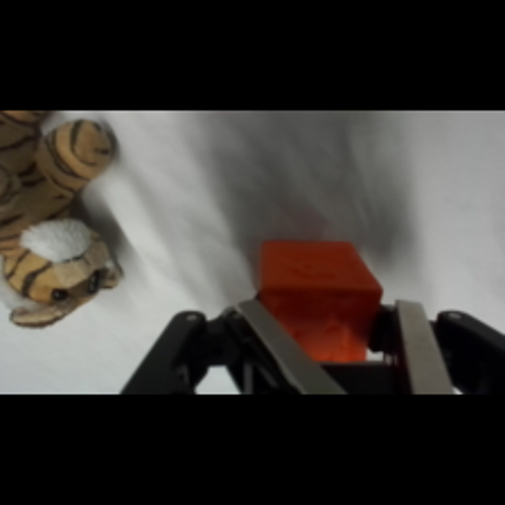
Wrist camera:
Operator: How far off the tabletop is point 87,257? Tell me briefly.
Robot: It's 4.2 cm up.
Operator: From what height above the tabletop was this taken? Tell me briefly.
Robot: It's 16.7 cm up.
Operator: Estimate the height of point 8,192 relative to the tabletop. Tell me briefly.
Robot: Its height is 6.3 cm.
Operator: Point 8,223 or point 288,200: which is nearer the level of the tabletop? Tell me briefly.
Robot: It's point 288,200.
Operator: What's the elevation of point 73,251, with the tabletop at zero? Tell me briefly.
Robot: Its height is 4.6 cm.
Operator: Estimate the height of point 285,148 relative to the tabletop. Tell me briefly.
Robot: It's 0.0 cm up.
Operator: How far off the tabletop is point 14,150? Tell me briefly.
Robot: It's 2.3 cm up.
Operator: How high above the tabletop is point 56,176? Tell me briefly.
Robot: Its height is 2.0 cm.
